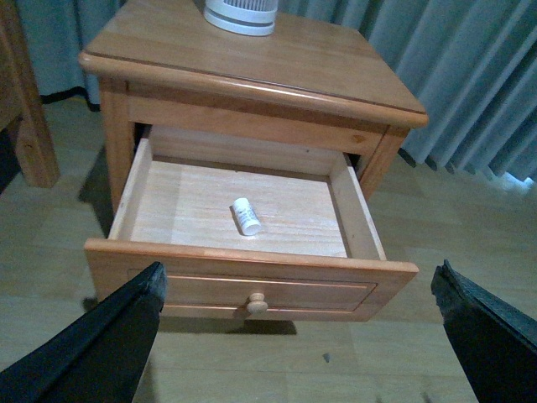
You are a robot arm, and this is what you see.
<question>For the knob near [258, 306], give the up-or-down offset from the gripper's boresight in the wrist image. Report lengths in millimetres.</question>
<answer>down 215mm</answer>
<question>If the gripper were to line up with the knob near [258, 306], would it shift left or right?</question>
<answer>left</answer>
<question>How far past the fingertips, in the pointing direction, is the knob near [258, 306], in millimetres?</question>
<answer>~192mm</answer>
